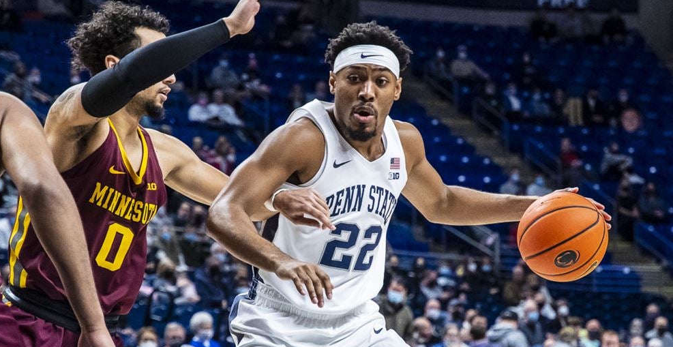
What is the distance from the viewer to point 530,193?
54.6 feet

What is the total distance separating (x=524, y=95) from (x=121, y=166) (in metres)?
16.4

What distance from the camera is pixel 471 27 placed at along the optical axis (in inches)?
895

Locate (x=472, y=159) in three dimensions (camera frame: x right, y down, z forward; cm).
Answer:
(225, -24, 1783)

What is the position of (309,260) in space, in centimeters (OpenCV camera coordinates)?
(-12, 37, 460)

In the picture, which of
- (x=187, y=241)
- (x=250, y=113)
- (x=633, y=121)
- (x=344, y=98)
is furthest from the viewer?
(x=633, y=121)

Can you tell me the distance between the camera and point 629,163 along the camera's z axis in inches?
704

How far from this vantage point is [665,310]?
15.0 metres

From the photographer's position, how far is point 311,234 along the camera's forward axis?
4.58 m

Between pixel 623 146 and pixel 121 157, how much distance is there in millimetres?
15892

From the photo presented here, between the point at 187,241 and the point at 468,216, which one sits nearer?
the point at 468,216

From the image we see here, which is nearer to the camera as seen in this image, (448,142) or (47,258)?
(47,258)

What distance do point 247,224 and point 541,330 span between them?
27.5 feet

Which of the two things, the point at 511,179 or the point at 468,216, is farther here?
the point at 511,179

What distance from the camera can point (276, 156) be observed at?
4.45 m

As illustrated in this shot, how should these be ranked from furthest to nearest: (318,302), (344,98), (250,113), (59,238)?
(250,113), (344,98), (318,302), (59,238)

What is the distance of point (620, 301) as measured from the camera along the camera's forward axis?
1507 cm

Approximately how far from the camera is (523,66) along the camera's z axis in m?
20.9

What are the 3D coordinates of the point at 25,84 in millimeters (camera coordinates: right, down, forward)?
(-4026, -1157, 13791)

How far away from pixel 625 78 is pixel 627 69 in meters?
0.50

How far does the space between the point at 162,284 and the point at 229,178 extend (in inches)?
223

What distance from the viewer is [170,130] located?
14.0m

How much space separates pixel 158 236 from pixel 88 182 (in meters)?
7.17
